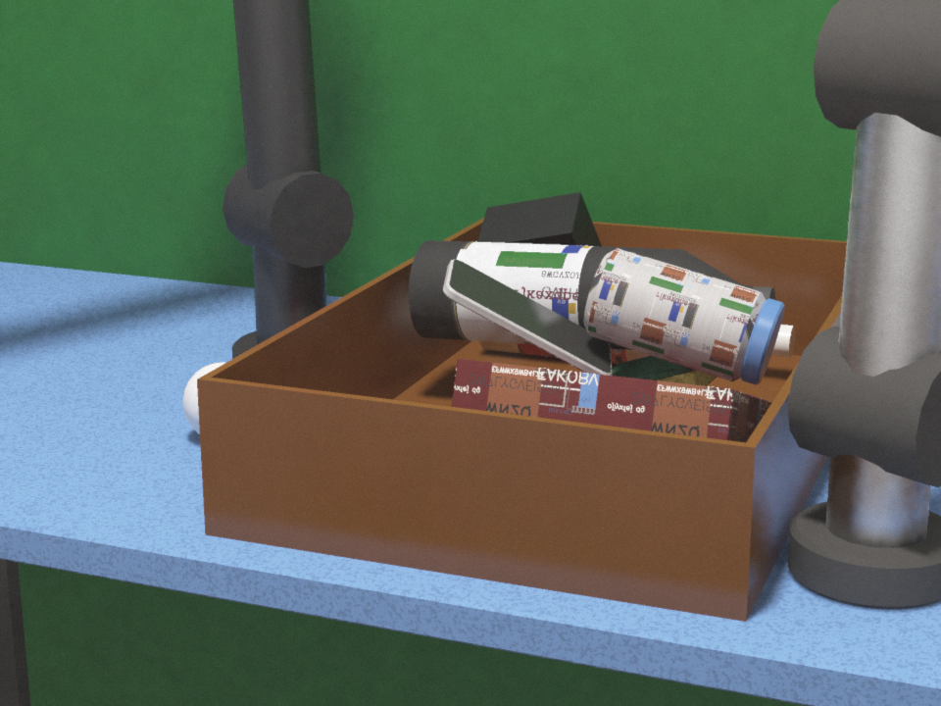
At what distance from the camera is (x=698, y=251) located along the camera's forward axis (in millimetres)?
1619

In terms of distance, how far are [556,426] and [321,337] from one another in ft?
1.05

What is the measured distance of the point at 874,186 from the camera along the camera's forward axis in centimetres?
102.9

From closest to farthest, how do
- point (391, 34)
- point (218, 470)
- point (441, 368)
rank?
point (218, 470) < point (441, 368) < point (391, 34)

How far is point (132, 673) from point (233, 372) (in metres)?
1.03

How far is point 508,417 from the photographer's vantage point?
1080 millimetres

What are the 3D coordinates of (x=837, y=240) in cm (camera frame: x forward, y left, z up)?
(157.4, -35.4, 10.8)

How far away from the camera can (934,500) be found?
4.122 ft

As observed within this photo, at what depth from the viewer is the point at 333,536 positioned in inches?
45.50

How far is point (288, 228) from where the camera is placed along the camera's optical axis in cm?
146.5

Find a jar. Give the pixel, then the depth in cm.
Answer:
(682, 317), 126.0 cm

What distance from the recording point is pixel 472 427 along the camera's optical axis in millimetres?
1091

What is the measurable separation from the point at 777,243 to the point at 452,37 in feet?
1.34

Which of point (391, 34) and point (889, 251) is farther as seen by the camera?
point (391, 34)

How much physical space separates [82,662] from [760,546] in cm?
130.0

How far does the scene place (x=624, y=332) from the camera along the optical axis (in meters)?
1.28

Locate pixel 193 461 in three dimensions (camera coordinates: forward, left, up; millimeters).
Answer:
(1342, 228, -89)

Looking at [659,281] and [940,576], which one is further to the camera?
[659,281]
